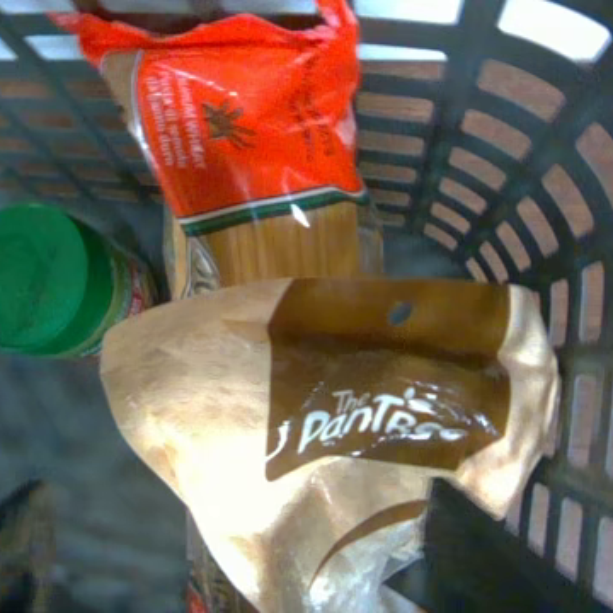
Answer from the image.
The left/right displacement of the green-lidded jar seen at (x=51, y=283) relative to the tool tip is 0.08 m left.
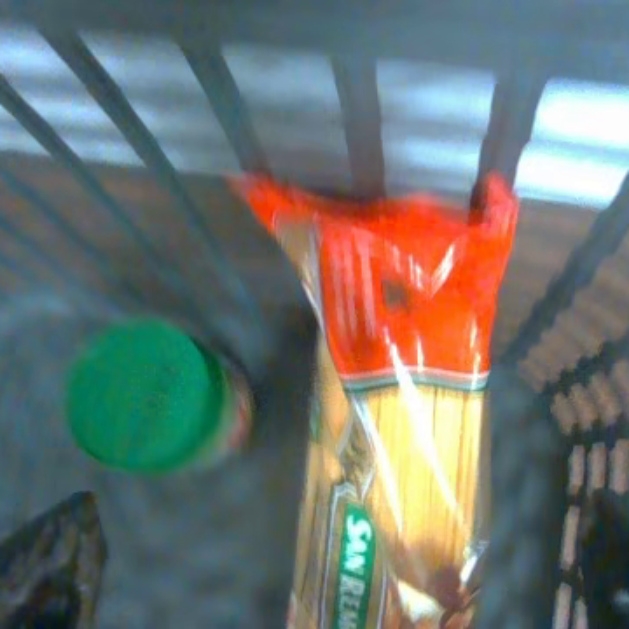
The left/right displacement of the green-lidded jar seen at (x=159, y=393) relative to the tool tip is 0.08 m left.
